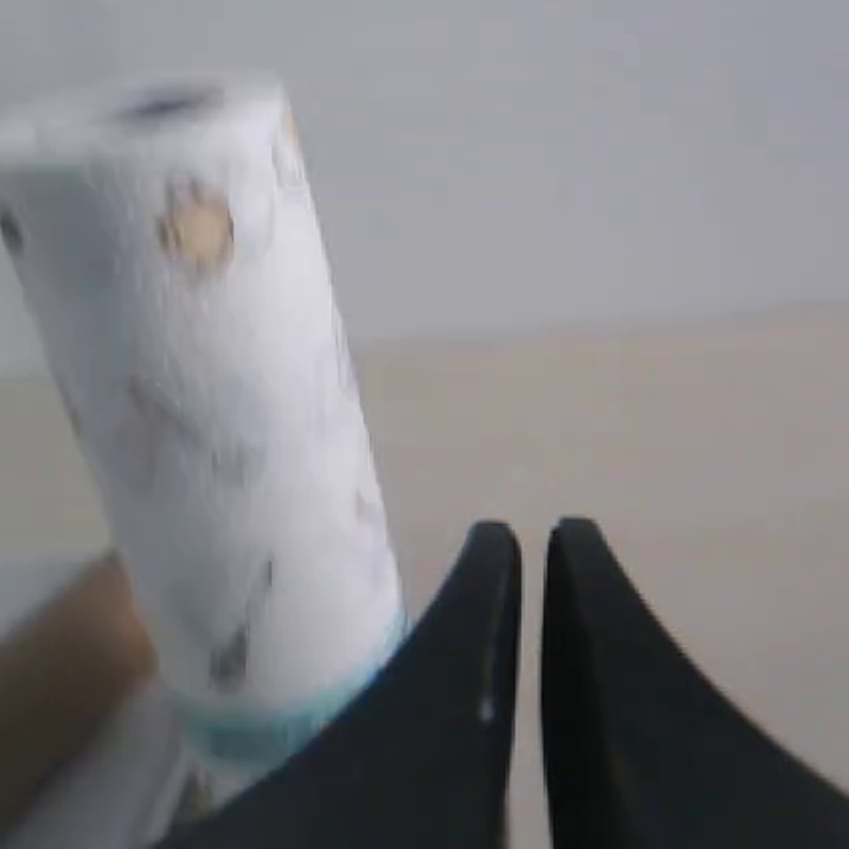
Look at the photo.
The roll at <154, 210> lies roughly 166 mm from the fingertips.
